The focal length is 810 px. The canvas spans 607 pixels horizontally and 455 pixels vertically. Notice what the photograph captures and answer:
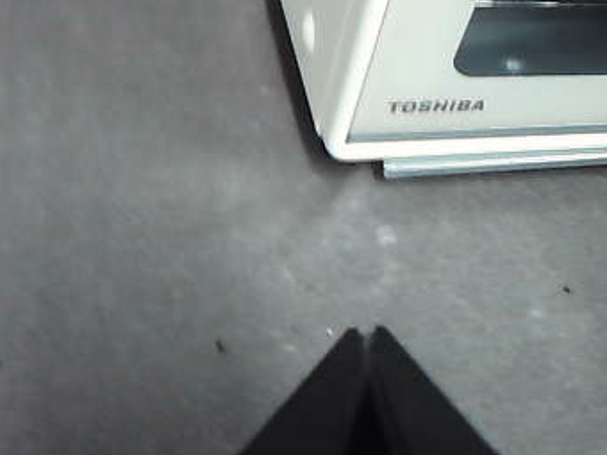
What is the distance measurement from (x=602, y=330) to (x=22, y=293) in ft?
0.738

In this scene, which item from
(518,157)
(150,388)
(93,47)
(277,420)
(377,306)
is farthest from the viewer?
(93,47)

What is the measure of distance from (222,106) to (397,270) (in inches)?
4.41

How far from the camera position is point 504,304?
0.331 m

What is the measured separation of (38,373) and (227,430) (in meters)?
0.066

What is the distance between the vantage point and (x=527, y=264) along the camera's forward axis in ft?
1.130

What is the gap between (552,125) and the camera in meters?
0.343

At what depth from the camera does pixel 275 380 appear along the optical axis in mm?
296

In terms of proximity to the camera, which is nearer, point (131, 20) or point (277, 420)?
point (277, 420)

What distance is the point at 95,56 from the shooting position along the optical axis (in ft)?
1.236

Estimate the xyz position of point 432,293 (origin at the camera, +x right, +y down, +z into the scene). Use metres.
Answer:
(0.052, 0.027, 0.328)

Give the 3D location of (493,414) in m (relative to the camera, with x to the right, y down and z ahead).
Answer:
(0.070, 0.069, 0.301)

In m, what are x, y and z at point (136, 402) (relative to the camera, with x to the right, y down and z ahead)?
(-0.055, 0.058, 0.284)

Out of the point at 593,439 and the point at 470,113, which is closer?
the point at 593,439

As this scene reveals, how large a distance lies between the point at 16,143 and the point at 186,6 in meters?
0.117

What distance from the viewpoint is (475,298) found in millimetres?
330

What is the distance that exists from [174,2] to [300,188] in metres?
0.130

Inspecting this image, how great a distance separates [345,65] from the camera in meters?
0.291

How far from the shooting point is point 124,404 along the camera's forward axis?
283 mm

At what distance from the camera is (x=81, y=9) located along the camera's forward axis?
393mm

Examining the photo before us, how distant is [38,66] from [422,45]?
0.180 m

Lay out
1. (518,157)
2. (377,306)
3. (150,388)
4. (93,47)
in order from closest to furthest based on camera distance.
1. (150,388)
2. (377,306)
3. (518,157)
4. (93,47)
